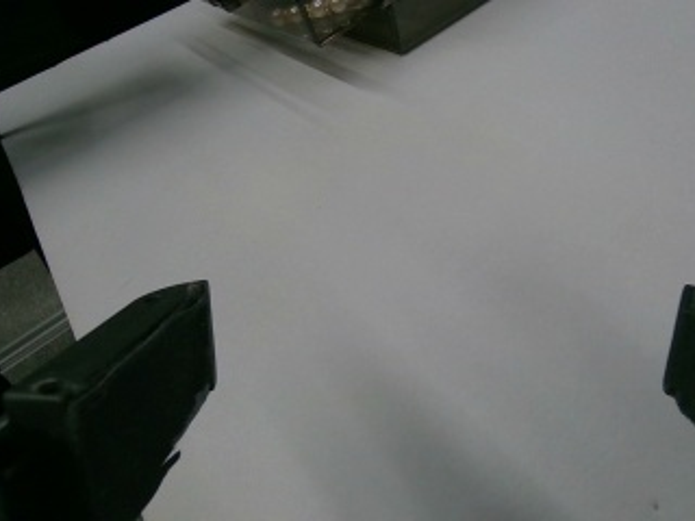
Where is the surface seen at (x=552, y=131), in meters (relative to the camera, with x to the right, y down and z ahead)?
(0.104, -0.065, 0.229)

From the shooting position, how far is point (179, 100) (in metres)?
0.379

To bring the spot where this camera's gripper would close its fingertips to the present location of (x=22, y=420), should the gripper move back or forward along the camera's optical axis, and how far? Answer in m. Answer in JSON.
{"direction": "back", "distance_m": 0.053}

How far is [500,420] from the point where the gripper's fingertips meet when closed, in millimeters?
70

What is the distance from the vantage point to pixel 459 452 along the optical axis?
151mm

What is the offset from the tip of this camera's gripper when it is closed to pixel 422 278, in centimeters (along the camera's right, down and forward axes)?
(1.3, 0.1, 8.8)

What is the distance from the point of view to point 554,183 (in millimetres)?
208

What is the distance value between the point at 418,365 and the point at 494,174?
104 mm

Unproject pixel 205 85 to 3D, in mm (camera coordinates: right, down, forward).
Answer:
(-111, -138, 384)

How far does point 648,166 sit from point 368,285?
0.134 meters

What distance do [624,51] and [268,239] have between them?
0.730ft

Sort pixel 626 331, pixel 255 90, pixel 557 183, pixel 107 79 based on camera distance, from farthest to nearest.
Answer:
pixel 107 79
pixel 255 90
pixel 557 183
pixel 626 331

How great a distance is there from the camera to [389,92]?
0.972ft

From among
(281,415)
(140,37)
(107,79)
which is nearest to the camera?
(281,415)

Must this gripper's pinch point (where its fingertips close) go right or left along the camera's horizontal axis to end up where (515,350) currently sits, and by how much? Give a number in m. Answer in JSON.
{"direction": "right", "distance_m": 0.042}

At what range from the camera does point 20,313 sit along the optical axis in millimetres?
1500

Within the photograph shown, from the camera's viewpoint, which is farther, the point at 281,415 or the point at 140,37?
the point at 140,37

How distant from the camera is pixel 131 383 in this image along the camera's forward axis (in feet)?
0.226

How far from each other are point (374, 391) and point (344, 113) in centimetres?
18.6

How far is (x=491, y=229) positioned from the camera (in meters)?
0.203

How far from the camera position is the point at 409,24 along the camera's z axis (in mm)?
312

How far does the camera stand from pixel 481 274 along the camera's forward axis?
191 millimetres

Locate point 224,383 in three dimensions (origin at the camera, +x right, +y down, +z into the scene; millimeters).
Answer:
(-50, 50, 199)

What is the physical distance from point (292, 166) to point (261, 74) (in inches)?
4.98

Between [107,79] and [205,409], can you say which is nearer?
[205,409]

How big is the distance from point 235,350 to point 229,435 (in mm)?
37
